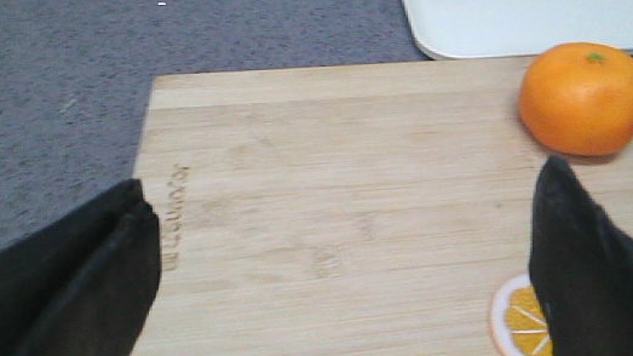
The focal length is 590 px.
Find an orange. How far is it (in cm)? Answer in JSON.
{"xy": [583, 101], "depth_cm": 33.7}
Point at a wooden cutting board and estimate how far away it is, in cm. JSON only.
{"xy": [344, 206], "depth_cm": 32.9}
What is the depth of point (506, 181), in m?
0.350
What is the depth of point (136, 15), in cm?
48.2
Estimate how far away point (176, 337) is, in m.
0.272
